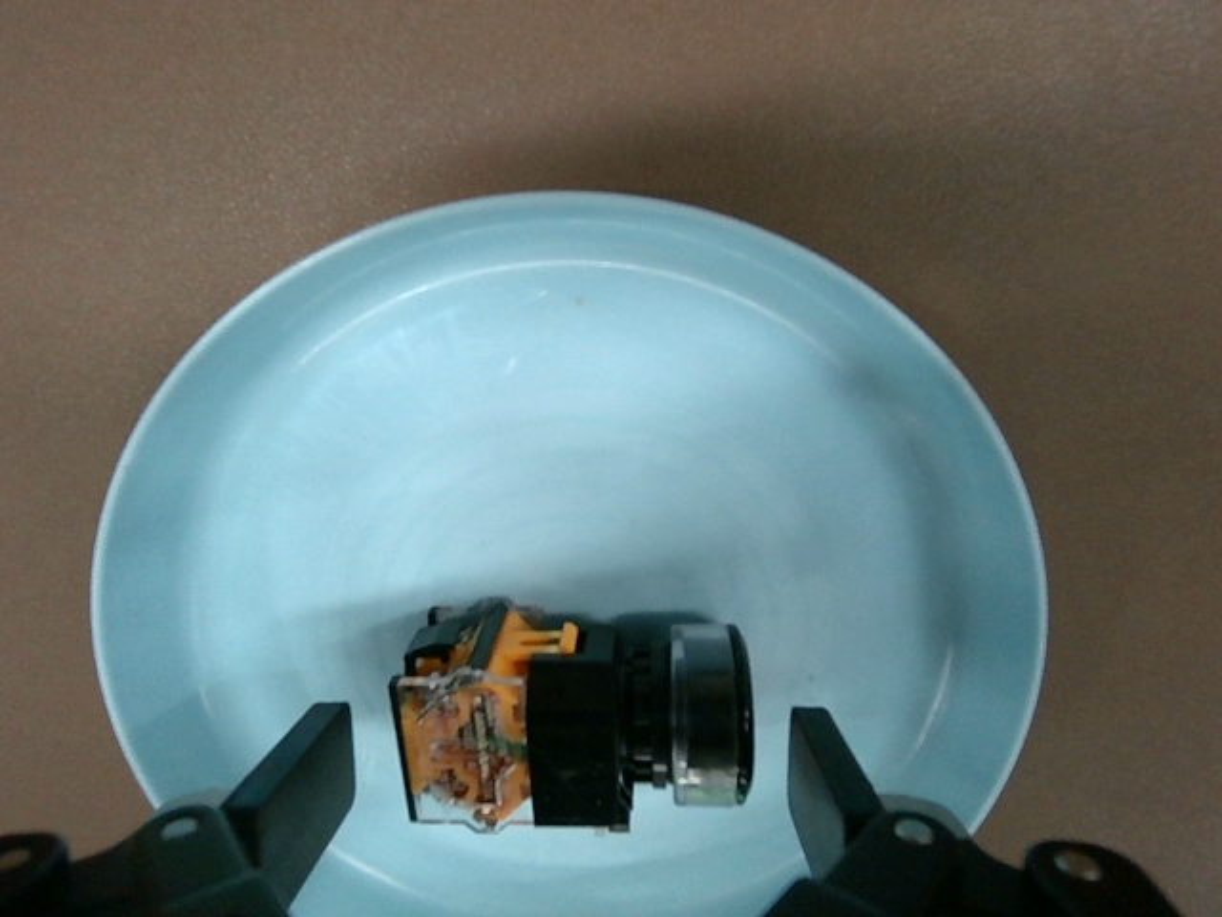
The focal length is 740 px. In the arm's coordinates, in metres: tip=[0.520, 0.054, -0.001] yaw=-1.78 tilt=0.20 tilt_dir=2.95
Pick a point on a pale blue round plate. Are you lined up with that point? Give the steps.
Pale blue round plate: at (575, 383)
Where the gripper would land: (570, 746)
Error right in the image ≈ 0.004 m
Error up in the image ≈ 0.082 m
Image right, in the arm's axes = (cos(yaw), sin(yaw)) = (cos(-1.78), sin(-1.78)) = (-0.208, -0.978)
Image up, in the arm's axes = (-sin(yaw), cos(yaw)) = (0.978, -0.208)
Move = error right · image right + error up · image up = 0.004 · (-0.208, -0.978) + 0.082 · (0.978, -0.208) = (0.079, -0.021) m
Goal = tip + move = (0.520, 0.054) + (0.079, -0.021) = (0.599, 0.033) m
Distance to move = √(0.079² + (-0.021)²) = 0.082 m
Lined up (within 0.02 m)? 0.082 ≥ 0.02, so no
